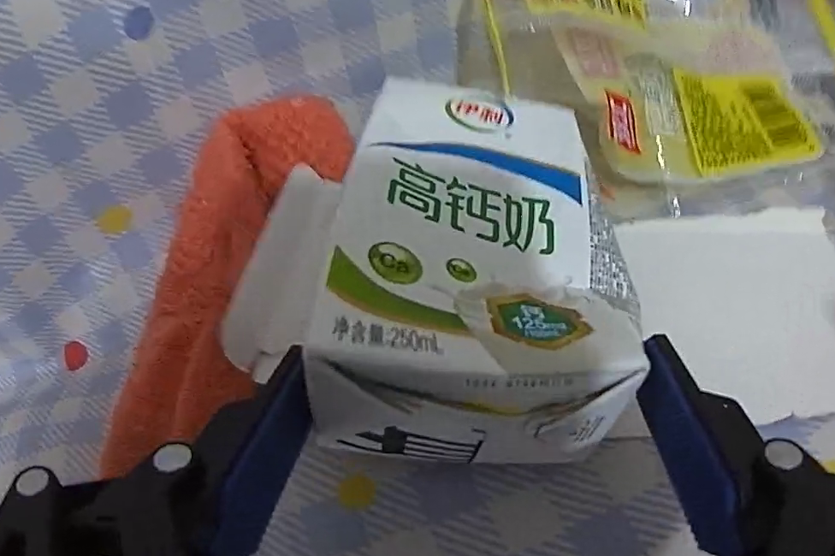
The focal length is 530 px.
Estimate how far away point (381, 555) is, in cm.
10.7
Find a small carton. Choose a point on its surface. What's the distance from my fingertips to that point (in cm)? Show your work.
Where the fingertips would meet: pixel (476, 357), depth ≈ 13.1 cm
Small carton: pixel (461, 335), depth ≈ 9.8 cm
Ahead = object depth - fingertip depth = 9.8 - 13.1 = -3.3 cm
Right of the fingertips ≈ -0.3 cm
Down from the fingertips ≈ -1.3 cm
Distance = √(ahead² + right² + down²) = √((-3.3)² + (-0.3)² + (-1.3)²) = 3.6 cm
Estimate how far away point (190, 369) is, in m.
0.136
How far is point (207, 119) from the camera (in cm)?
17.5
